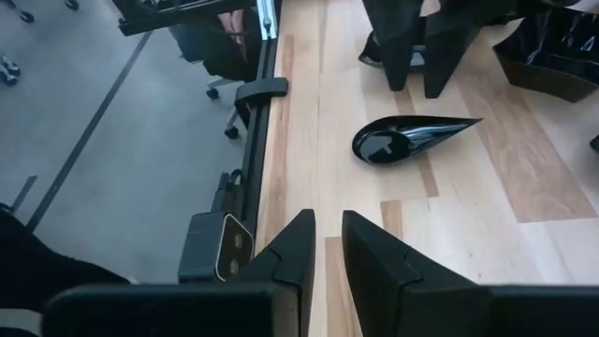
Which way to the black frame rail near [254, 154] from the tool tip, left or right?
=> Left
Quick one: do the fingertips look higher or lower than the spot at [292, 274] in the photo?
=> Higher
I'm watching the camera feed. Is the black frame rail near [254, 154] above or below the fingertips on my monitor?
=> Above
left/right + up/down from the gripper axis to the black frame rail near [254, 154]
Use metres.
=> 0.056m left and 0.037m down
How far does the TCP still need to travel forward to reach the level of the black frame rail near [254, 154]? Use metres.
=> ~0.194m
